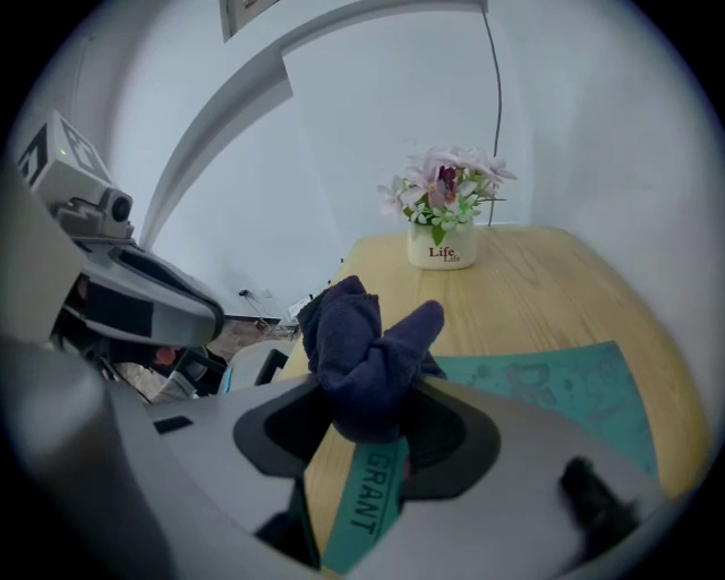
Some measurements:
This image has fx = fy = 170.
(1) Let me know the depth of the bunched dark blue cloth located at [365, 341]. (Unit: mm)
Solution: 100 mm.
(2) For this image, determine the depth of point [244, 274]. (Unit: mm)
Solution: 1115 mm.
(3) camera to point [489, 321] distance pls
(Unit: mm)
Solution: 180 mm.
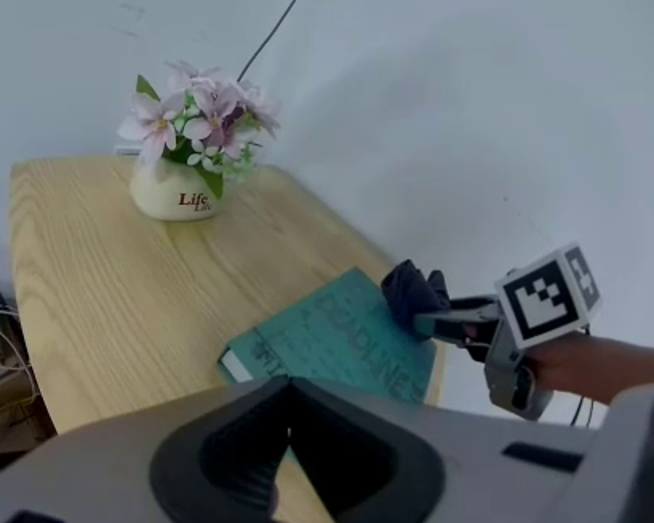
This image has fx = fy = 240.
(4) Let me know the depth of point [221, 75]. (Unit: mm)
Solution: 204 mm.
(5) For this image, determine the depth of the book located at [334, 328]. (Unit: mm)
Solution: 245 mm.
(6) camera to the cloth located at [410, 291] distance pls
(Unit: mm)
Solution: 299 mm.
